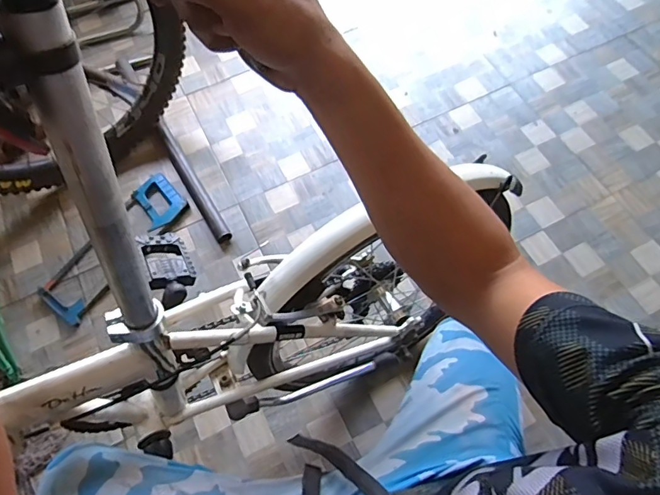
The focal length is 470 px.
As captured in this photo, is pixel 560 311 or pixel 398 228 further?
pixel 398 228

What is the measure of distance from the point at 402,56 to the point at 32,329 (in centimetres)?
115.7

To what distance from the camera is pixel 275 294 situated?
1.889 feet

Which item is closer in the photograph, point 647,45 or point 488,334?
point 488,334

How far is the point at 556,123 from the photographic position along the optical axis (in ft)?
3.927

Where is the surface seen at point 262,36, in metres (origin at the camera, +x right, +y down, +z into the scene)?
(-0.040, -0.125, 0.281)

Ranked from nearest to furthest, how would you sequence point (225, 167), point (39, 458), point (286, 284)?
1. point (286, 284)
2. point (39, 458)
3. point (225, 167)

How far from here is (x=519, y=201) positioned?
1.083 m

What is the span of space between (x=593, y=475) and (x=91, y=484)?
52.0cm

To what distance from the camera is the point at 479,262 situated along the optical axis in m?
0.373

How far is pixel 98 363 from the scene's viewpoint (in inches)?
20.33

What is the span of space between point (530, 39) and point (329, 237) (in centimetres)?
110.2

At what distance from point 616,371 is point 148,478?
50.7cm

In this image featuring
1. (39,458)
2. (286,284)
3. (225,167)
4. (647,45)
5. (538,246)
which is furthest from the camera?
(647,45)

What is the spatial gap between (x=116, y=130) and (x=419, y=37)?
0.874m

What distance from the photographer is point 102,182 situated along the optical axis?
0.344m

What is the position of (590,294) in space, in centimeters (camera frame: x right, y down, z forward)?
(55.4, 10.0, 100.8)

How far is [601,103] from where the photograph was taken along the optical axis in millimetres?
1217

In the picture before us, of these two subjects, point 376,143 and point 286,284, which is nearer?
point 376,143

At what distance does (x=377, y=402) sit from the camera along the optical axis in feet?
3.013

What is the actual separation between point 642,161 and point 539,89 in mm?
310

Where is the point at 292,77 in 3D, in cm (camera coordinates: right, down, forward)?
(-2.5, -11.4, 31.8)

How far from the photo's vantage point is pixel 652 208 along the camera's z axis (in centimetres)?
107.4
